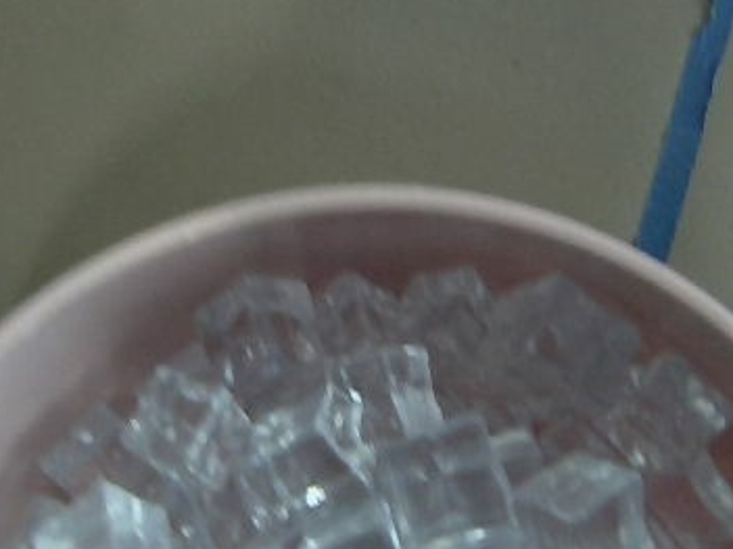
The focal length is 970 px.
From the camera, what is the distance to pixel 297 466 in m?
0.211

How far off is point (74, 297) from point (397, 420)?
3.07 inches

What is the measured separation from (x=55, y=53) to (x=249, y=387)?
0.113 meters

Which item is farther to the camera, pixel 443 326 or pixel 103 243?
pixel 103 243

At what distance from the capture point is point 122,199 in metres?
0.263

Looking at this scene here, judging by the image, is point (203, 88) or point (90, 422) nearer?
point (90, 422)

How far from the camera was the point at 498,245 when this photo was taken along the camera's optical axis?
0.186 metres

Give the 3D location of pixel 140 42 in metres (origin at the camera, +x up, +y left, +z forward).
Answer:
(0.064, 0.062, 0.260)

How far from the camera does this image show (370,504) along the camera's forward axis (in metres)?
0.210

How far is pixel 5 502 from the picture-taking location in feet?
0.714

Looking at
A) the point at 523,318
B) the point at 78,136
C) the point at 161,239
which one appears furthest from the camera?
the point at 78,136

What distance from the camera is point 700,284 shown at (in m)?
0.274

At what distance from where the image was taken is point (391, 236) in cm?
19.1

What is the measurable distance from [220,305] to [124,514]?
1.91 inches

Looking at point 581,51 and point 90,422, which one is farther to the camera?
point 581,51

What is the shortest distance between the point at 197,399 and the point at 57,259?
77 mm

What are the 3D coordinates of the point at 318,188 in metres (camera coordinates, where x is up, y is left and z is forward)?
(0.024, 0.013, 0.266)

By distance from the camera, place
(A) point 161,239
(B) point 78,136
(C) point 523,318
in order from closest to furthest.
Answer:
1. (A) point 161,239
2. (C) point 523,318
3. (B) point 78,136

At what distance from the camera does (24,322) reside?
166 mm

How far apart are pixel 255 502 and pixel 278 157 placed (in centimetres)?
9.7

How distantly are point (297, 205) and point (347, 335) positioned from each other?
58 millimetres

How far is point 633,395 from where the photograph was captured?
0.675 ft

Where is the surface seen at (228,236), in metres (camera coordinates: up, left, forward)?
(0.007, 0.025, 0.173)
